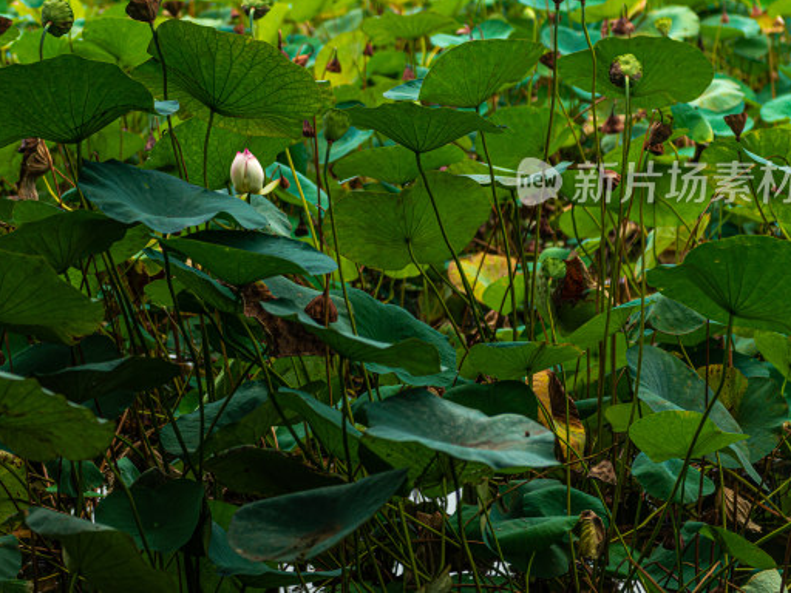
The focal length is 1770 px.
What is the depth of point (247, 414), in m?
3.378
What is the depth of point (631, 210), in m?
4.203
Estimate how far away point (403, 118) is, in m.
3.638
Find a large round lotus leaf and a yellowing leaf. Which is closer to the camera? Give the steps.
Large round lotus leaf: pixel (13, 408), depth ≈ 304.0 cm
Yellowing leaf: pixel (560, 414), depth ≈ 399.9 cm
Compare the depths: 304.0 < 399.9
Closer to the camera: large round lotus leaf
